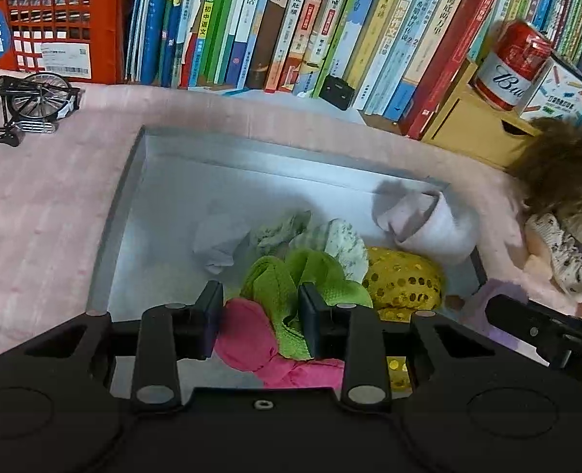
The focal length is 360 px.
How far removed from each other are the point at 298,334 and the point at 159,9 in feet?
1.059

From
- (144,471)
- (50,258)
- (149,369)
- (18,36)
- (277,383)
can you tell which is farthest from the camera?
(18,36)

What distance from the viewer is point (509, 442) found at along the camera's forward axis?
0.045m

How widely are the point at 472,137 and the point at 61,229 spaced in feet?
1.550

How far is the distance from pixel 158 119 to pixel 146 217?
11.6cm

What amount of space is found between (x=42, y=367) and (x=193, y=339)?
4.5 centimetres

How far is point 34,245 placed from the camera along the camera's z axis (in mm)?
214

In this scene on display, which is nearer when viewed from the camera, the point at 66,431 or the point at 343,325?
the point at 66,431

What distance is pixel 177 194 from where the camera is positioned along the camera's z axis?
0.275 meters

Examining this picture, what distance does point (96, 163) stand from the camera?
0.269 m

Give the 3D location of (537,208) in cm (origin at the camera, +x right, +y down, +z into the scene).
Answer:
(32.0, -2.7, 38.7)

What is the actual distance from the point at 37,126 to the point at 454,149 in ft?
1.594

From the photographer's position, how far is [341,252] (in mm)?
218

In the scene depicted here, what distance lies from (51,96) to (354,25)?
1.083 ft

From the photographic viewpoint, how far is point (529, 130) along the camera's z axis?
0.406 meters

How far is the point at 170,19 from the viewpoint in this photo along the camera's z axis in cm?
29.4

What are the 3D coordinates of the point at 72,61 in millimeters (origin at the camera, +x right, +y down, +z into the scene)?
(-224, -177, 291)

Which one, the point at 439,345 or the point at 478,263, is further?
the point at 478,263

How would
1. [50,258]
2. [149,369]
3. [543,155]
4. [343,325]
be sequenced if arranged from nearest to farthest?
1. [149,369]
2. [343,325]
3. [50,258]
4. [543,155]

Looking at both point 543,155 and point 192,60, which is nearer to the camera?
point 192,60

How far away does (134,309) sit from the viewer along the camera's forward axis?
0.711 ft

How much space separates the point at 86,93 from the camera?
0.302 metres

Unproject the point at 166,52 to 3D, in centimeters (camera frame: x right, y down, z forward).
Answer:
(-12.7, -18.9, 32.4)
